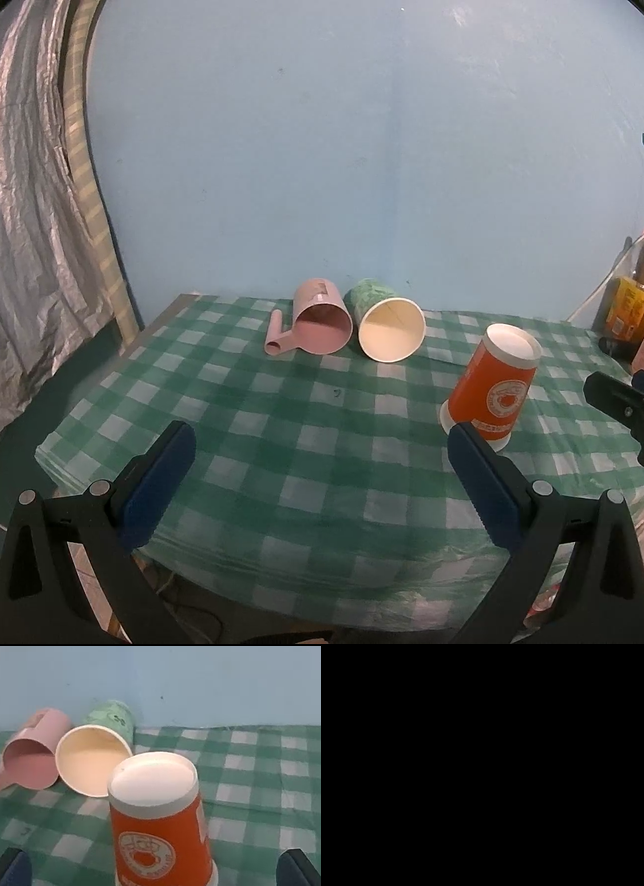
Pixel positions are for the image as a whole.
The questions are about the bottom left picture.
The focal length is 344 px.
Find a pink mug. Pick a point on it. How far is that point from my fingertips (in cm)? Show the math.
Where the fingertips would meet: pixel (158, 856), depth ≈ 12.9 cm
Pink mug: pixel (32, 755), depth ≈ 43.2 cm
Ahead = object depth - fingertip depth = 43.2 - 12.9 = 30.3 cm
Right of the fingertips ≈ -16.2 cm
Down from the fingertips ≈ -4.6 cm
Straight-line distance = √(ahead² + right² + down²) = √(30.3² + (-16.2)² + (-4.6)²) = 34.7 cm
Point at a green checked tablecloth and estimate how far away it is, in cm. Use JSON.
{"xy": [280, 790], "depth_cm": 35.5}
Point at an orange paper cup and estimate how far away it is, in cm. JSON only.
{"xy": [160, 841], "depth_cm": 21.0}
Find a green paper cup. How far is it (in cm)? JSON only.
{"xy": [96, 758], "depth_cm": 39.3}
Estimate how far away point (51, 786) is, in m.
0.406
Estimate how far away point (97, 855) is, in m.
0.307
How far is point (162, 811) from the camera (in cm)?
19.9
